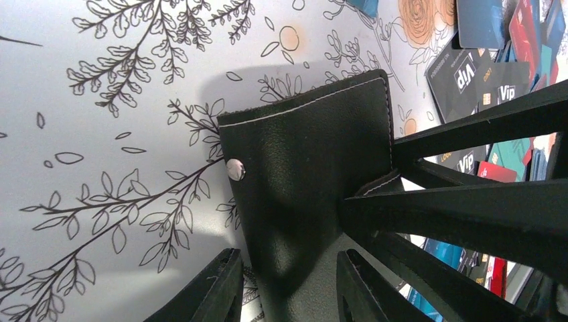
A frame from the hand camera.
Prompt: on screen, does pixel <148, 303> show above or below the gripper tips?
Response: Below.

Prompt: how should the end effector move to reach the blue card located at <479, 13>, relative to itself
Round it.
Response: Right 13 cm, up 8 cm and forward 16 cm.

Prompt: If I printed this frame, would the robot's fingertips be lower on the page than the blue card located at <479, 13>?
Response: Yes.

